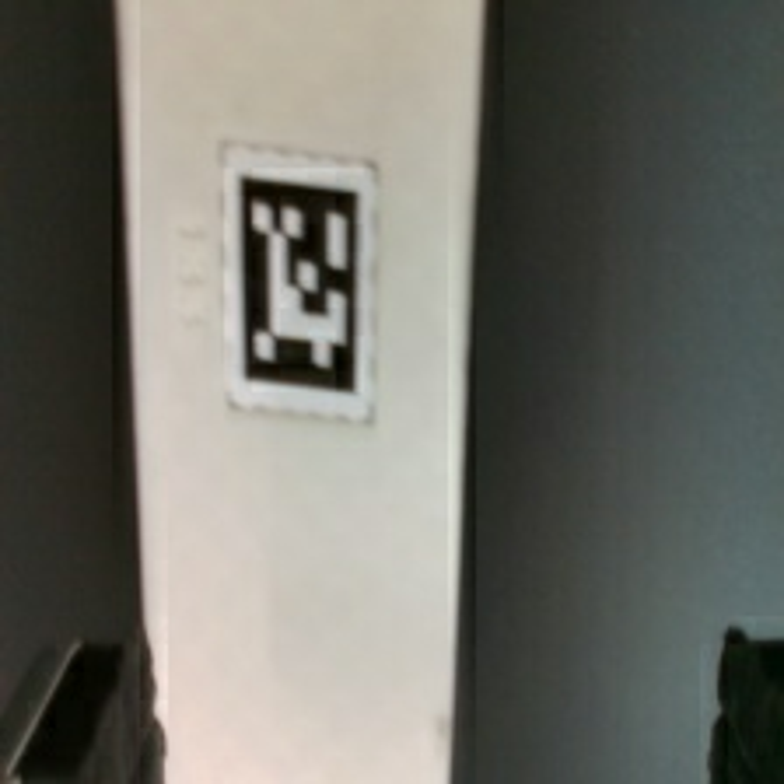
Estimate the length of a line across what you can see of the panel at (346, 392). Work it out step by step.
Physical size ≈ 5.6 cm
Edge pixels: (138, 392), (463, 392)
Size in pixels = 463 - 138 = 325 px
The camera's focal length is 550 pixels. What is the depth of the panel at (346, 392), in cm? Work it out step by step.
Distance from the camera = focal length * physical size / size in pixels = 550 * 5.6 / 325 = 9.5 cm
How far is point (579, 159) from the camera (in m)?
0.120
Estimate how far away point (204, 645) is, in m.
0.101
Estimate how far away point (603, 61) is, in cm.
11.7
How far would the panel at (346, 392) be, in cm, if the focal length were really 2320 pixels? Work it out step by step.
Distance from the camera = focal length * physical size / size in pixels = 2320 * 5.6 / 325 = 40.0 cm
